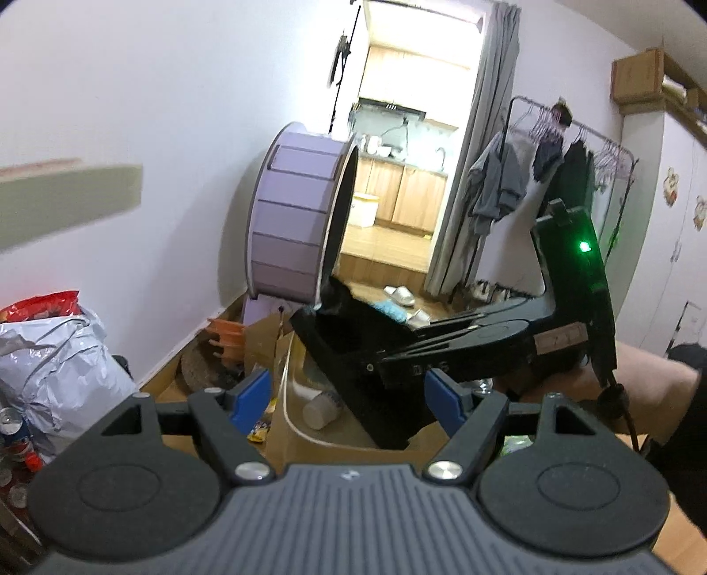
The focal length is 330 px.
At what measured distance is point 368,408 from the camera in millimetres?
220

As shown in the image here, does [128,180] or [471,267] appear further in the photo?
[471,267]

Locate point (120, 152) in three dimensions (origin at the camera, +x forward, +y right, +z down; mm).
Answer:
(511, -472, -299)

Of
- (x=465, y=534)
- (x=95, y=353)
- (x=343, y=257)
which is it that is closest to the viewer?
(x=465, y=534)

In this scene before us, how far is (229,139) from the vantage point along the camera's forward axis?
965 millimetres

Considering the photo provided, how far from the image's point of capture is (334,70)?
1.925 m

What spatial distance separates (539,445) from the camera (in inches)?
2.42

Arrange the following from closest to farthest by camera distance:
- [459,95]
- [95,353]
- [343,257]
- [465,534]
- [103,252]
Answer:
[465,534] < [95,353] < [103,252] < [343,257] < [459,95]

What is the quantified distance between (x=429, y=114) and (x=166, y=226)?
3.412m

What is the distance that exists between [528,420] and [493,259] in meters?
2.161

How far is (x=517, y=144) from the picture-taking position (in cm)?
175.8

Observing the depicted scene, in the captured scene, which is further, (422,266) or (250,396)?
(422,266)

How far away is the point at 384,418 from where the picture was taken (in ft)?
0.710

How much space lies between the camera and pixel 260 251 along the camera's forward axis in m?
1.121

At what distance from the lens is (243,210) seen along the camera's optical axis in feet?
4.210

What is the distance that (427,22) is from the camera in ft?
7.441

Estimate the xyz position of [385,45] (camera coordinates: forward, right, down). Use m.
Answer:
(2.999, 0.424, -2.937)

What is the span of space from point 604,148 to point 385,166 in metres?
2.288

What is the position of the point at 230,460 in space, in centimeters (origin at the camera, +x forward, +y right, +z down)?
(6.4, -2.7, 3.6)

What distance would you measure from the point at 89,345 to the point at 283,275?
0.782m

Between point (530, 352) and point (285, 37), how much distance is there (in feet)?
4.772

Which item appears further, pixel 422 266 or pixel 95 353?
pixel 422 266

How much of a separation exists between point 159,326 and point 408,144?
3617 mm
